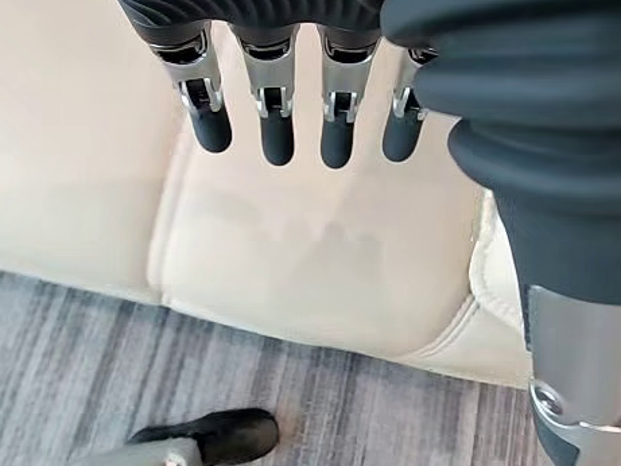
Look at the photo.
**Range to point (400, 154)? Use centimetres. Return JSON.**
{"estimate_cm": 16.9}

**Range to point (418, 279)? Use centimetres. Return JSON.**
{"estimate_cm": 25.4}

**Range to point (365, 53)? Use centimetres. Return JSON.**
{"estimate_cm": 13.1}

